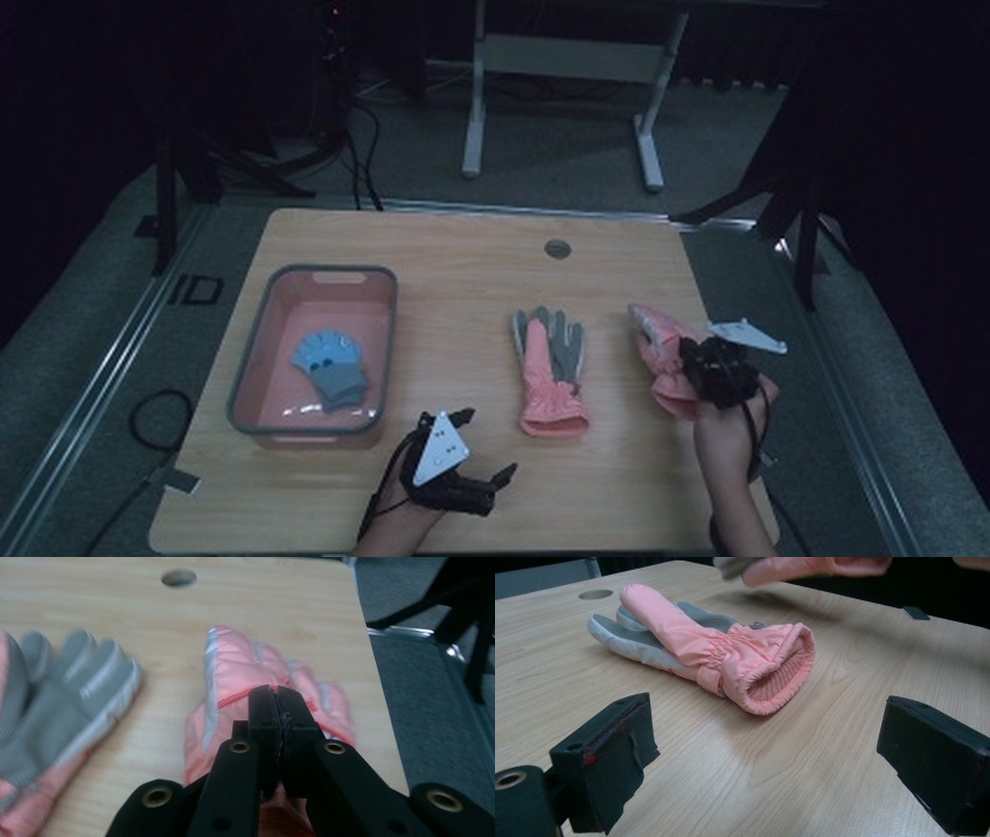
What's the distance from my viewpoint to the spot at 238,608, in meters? 0.319
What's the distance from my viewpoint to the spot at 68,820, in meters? 0.175
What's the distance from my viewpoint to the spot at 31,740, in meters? 0.169
